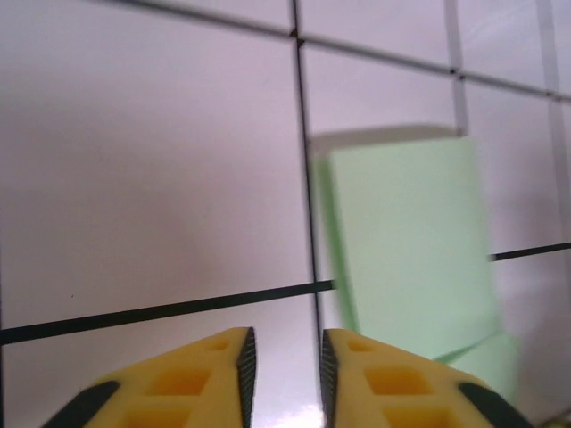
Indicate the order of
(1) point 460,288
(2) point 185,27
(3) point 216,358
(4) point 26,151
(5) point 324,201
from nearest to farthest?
1. (3) point 216,358
2. (4) point 26,151
3. (2) point 185,27
4. (5) point 324,201
5. (1) point 460,288

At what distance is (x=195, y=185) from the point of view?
11.8 cm

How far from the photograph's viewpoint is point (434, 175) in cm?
17.5

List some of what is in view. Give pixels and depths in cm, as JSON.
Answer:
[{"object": "paper", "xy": [411, 242], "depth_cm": 16.4}]

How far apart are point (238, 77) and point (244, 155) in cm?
2.9

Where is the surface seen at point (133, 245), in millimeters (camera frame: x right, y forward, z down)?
(-46, 108, 9)

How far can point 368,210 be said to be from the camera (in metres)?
0.153

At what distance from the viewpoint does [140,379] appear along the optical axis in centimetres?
6.5

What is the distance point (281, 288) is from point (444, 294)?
0.297 feet

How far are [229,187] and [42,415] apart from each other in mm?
84

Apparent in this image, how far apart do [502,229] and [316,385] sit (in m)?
0.141

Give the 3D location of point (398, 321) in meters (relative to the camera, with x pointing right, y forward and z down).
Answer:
(0.051, 0.157, 0.047)

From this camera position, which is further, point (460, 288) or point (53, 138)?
point (460, 288)

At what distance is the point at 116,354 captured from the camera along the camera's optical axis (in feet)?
0.340

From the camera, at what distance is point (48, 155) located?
0.326ft

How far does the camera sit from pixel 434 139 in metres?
0.177

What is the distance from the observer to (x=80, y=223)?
4.01 inches

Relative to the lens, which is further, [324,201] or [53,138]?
[324,201]
